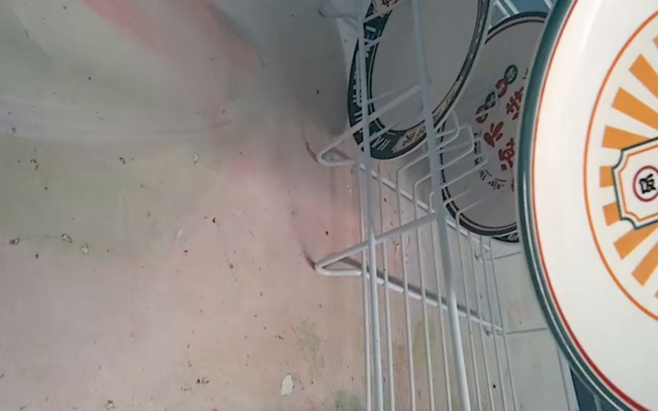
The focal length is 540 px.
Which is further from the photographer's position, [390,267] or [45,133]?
[390,267]

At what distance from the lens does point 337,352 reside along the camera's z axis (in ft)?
1.238

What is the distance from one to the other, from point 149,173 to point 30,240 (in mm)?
68

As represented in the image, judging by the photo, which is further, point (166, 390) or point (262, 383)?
point (262, 383)

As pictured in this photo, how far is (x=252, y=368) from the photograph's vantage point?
319 mm

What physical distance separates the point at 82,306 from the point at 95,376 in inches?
1.13

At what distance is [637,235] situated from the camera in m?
0.190

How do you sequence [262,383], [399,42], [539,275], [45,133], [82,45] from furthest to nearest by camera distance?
[399,42], [262,383], [82,45], [45,133], [539,275]

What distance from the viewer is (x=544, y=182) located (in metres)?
0.169

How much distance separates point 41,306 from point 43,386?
0.098 feet

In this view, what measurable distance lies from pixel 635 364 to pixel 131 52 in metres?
0.284

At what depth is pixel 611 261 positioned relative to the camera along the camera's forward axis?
18.7cm

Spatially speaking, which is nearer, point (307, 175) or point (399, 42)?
point (307, 175)

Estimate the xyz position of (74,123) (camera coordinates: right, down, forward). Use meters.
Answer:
(-0.124, -0.039, 0.272)

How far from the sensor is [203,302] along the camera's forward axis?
0.999 feet

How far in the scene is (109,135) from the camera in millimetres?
285

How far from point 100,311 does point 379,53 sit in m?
0.298

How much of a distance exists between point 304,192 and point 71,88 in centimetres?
17.0

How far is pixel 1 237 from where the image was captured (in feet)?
0.773

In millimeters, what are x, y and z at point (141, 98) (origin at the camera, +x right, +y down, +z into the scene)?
(-104, -57, 305)

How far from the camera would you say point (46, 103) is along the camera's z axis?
0.262 m

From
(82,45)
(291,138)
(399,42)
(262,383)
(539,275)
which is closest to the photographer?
(539,275)

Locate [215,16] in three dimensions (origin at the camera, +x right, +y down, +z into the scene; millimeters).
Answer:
(-78, -123, 368)
